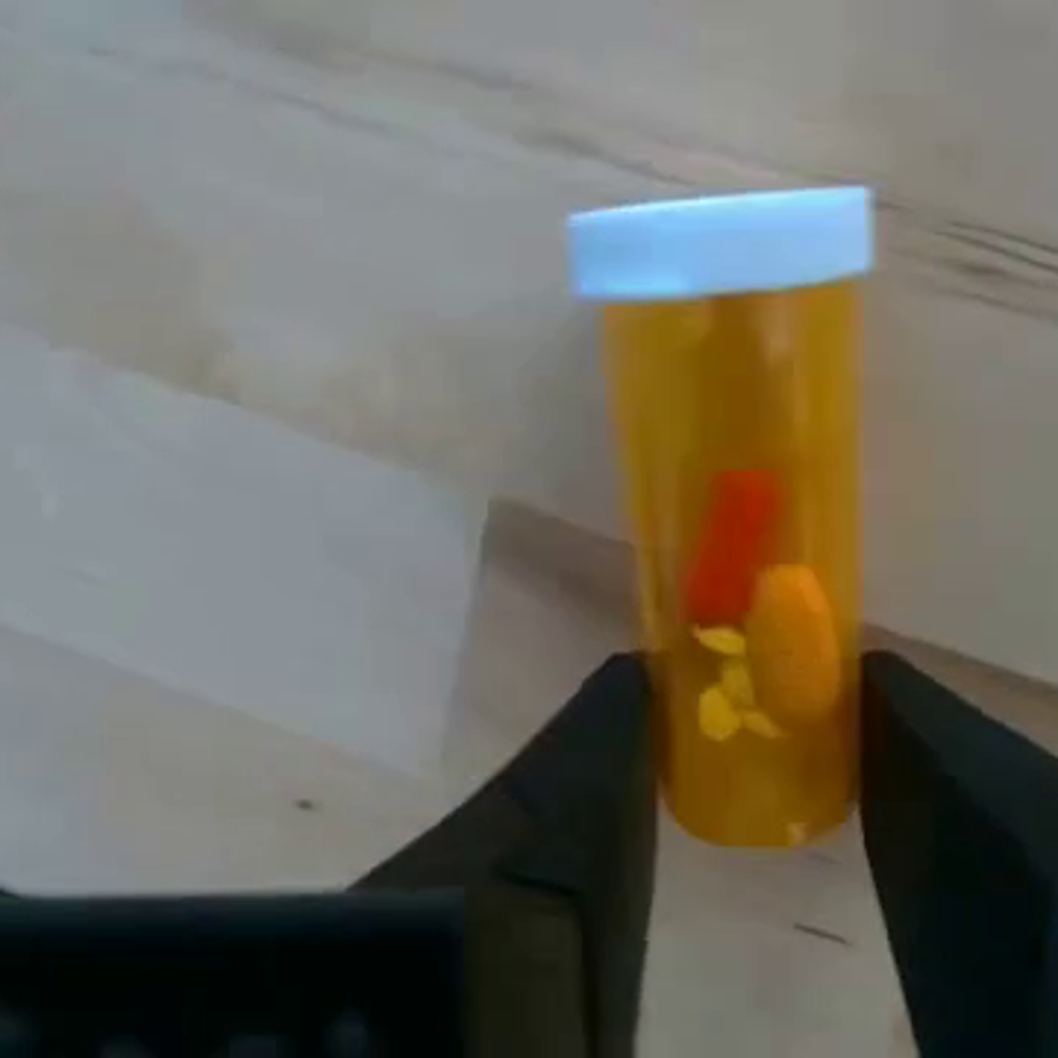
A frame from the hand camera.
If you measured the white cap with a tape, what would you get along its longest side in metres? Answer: 0.03
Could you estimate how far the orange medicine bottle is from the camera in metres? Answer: 0.08
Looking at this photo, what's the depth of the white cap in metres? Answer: 0.08
